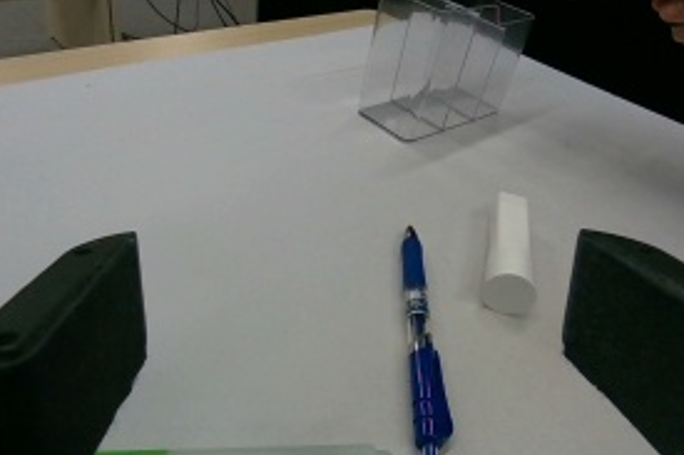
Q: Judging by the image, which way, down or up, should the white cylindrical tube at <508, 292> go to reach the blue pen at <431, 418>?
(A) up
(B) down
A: B
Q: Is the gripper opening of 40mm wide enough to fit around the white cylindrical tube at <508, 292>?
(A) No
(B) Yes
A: B
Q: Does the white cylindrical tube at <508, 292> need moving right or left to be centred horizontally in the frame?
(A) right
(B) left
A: B
